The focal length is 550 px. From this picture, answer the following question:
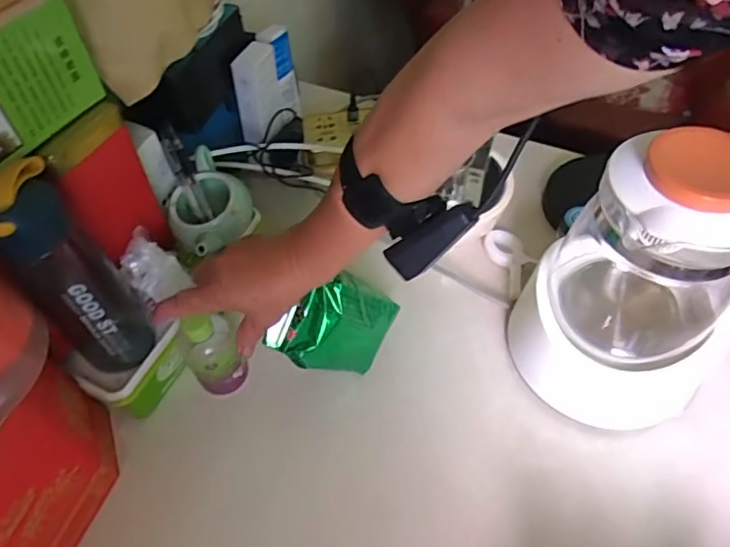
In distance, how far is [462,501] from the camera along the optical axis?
504 millimetres

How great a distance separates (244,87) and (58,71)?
0.804ft

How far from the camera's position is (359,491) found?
1.665 ft

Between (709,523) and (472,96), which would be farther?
(709,523)

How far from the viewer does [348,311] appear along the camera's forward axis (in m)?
0.51

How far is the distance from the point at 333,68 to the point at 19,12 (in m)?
0.76

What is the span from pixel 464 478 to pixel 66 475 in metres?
0.34

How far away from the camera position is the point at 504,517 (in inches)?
19.53

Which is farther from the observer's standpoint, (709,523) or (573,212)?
(573,212)

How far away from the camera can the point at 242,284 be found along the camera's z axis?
17.70 inches

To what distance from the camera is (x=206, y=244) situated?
55.5 cm

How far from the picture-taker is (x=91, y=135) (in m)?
0.46

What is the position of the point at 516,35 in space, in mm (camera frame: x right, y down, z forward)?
(76, -120, 278)

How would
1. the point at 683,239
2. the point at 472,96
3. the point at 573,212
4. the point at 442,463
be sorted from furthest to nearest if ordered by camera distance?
the point at 573,212 > the point at 442,463 > the point at 683,239 > the point at 472,96

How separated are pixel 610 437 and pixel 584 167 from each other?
347 millimetres

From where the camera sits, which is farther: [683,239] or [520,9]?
[683,239]

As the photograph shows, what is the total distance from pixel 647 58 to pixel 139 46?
43.4 cm

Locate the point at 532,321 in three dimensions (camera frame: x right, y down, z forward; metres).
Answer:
(0.160, 0.045, 0.538)

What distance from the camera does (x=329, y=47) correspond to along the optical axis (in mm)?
1036

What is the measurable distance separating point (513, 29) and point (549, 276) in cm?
28.4

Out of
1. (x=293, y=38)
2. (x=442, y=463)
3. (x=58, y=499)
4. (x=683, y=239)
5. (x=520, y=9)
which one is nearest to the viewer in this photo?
(x=520, y=9)

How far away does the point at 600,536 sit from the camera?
48.5 centimetres

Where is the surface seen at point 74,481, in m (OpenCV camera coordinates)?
(-0.244, 0.174, 0.460)
